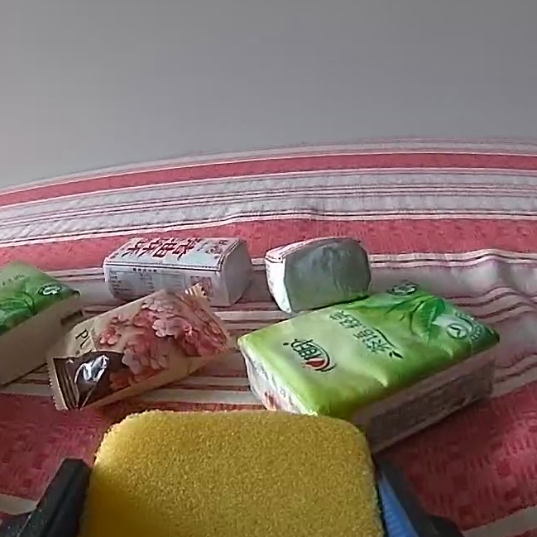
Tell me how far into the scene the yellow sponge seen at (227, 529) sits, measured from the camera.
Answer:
About 9.9 cm.
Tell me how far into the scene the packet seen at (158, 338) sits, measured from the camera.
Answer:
About 19.1 cm.
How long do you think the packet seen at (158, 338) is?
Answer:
Roughly 7.2 cm at its longest.
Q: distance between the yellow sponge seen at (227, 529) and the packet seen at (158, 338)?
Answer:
About 10.2 cm apart.
